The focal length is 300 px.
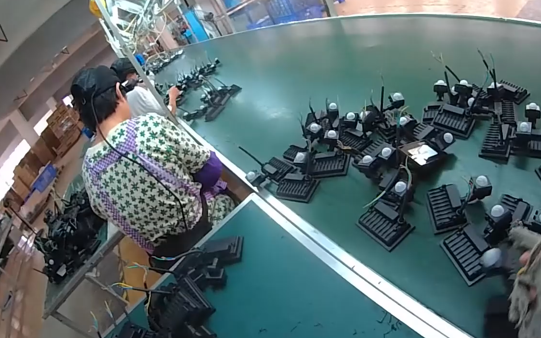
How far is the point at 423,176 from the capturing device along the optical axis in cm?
61.6

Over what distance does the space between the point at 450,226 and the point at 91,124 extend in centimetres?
99.7

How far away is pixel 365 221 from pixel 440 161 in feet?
0.801

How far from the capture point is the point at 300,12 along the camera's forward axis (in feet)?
15.253

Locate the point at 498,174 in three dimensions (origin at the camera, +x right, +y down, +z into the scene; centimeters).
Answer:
(48.7, 1.3, 50.0)

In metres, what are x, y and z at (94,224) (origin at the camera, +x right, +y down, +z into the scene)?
(-0.860, 0.260, 1.231)

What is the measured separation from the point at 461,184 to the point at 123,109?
95.2 cm

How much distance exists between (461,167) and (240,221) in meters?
0.574

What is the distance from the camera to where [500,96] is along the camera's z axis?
1.961ft

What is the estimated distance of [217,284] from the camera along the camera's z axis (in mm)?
656

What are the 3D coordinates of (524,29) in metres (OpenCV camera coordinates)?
(0.998, -0.587, 0.766)

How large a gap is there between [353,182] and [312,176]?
109 millimetres

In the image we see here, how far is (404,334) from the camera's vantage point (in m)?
0.384

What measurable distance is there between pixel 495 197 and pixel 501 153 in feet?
0.392

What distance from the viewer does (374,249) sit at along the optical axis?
540mm

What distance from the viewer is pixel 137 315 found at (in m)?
0.626

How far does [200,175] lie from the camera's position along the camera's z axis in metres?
0.922

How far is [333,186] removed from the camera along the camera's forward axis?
729 millimetres
